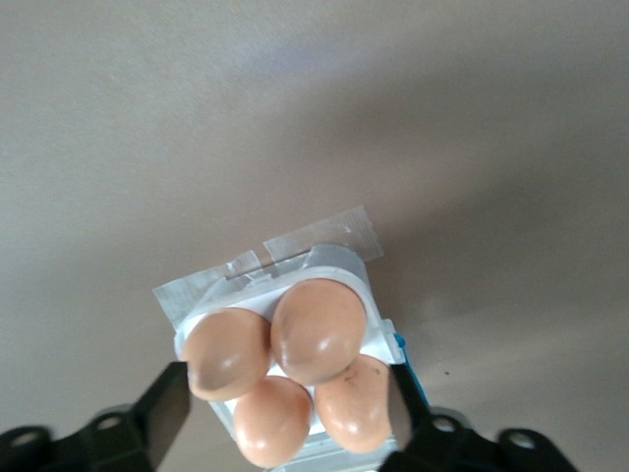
estimated depth of the spot at pixel (x=50, y=351): 24.7 cm.
the spot at pixel (x=207, y=134) z distance from camera: 18.8 cm.
depth of the spot at pixel (x=99, y=269): 22.1 cm.
Euclidean distance the spot at pixel (x=200, y=317) to the spot at pixel (x=575, y=140): 19.5 cm.
d(the spot at pixel (x=99, y=269), the spot at pixel (x=212, y=109)): 11.8 cm.
depth of the spot at pixel (x=200, y=317): 18.5 cm.
measured depth of the spot at pixel (x=174, y=391): 13.6 cm.
